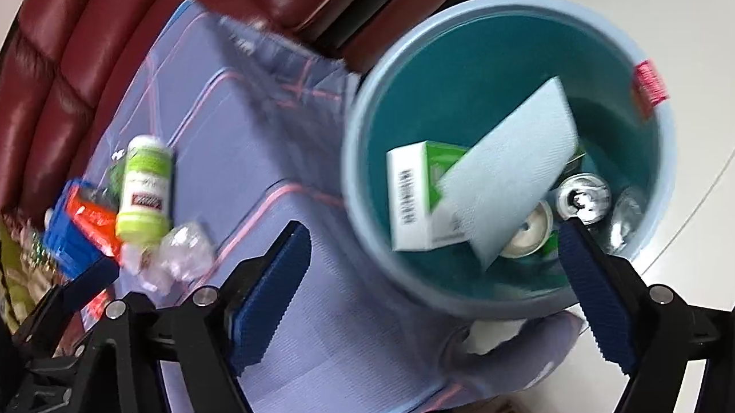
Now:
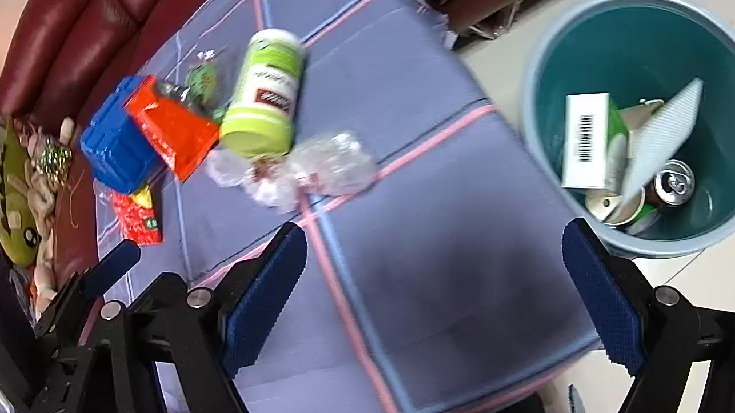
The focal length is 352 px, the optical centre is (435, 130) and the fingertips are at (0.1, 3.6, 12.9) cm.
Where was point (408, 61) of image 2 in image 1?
[233, 149]
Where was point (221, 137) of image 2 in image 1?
[119, 236]
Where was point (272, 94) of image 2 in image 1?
[142, 197]
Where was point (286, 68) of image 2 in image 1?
[152, 170]
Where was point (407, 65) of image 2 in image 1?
[232, 153]
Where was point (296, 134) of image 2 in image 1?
[173, 223]
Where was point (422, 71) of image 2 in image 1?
[240, 158]
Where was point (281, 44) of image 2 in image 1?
[146, 150]
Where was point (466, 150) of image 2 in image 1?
[268, 232]
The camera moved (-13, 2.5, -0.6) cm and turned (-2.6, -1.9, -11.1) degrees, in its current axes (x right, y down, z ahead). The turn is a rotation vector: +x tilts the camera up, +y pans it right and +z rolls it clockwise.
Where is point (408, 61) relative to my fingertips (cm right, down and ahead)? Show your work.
In image 1: (233, 149)
Lens distortion: too large to triangulate
Depth: about 25.5 cm
Right of the camera = (x - centre x) * depth / focal length = (408 - 435) * 25.5 / 352 = -2.0 cm
Down from the camera = (y - centre y) * depth / focal length = (61 - 130) * 25.5 / 352 = -5.0 cm
From the fingertips = (right, down, depth) - fingertips = (-2.0, -5.0, 25.5) - (0.1, 3.6, 12.9) = (-2.1, -8.6, 12.6) cm
Between the fingers? no
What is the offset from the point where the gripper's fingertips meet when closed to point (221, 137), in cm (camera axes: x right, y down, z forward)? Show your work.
In image 1: (119, 236)
Lens distortion: too large to triangulate
Depth: about 22.8 cm
Right of the camera: about -16.0 cm
Down from the camera: about 0.6 cm
From the fingertips = (right, down, depth) - fingertips = (-16.0, 0.6, 22.8) - (0.1, 3.6, 12.9) = (-16.1, -3.0, 9.9) cm
Between the fingers? no
